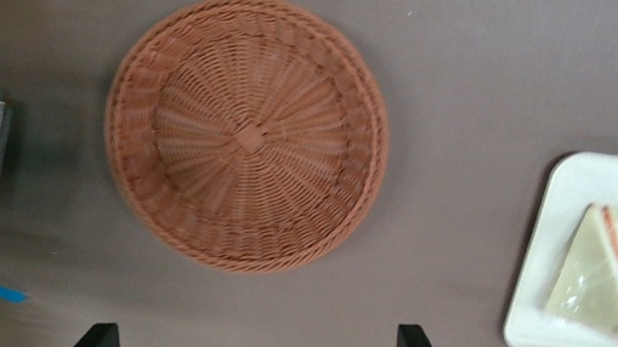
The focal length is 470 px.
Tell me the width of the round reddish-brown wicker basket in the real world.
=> Approx. 11.5 inches.
